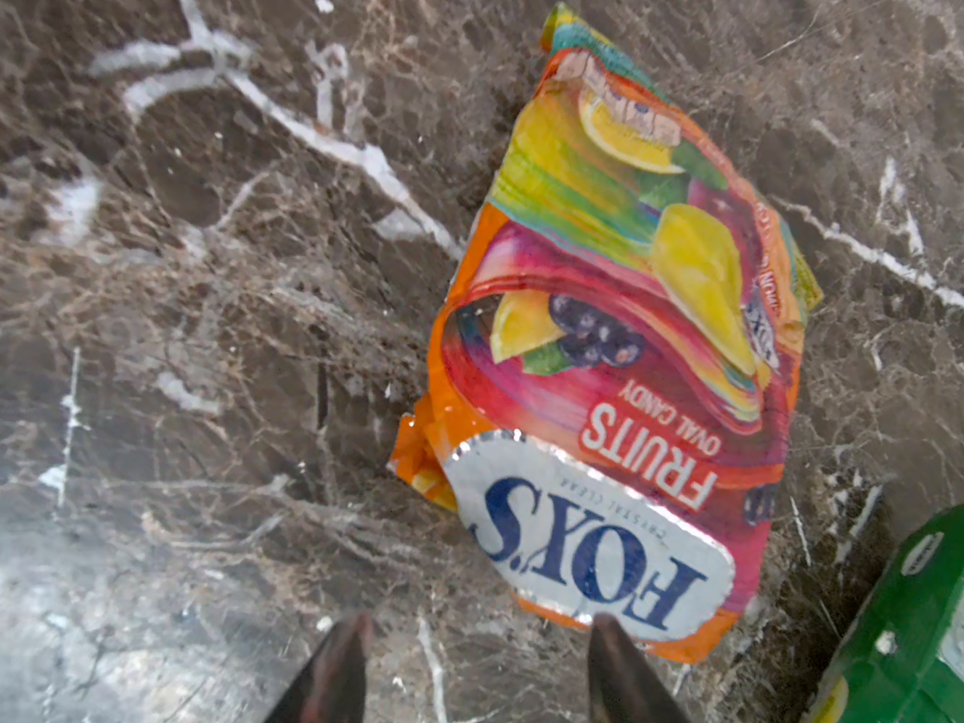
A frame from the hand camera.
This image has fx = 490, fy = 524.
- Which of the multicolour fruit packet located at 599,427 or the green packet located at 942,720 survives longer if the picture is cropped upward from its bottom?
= the multicolour fruit packet
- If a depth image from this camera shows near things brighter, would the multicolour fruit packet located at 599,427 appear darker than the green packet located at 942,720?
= no
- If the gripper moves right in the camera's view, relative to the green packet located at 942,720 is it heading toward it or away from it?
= toward it
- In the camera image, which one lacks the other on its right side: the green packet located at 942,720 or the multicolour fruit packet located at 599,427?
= the green packet
